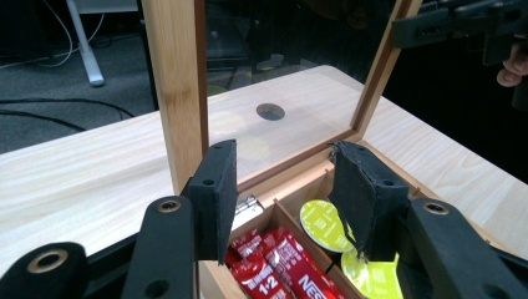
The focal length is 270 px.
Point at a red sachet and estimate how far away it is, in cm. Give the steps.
Position in the image: (310, 283)
Edge pixels: (285, 282), (312, 259)
Apparent size = √((312 - 285)² + (282 - 259)²) = 35 px
True size ≈ 2.6 cm
Depth = focal length · true size / apparent size = 270 · 2.6 / 35 = 20.1 cm
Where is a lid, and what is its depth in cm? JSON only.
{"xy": [226, 45], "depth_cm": 15.1}
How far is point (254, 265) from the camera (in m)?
0.20
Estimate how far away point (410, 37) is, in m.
0.22
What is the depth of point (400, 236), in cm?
7.1
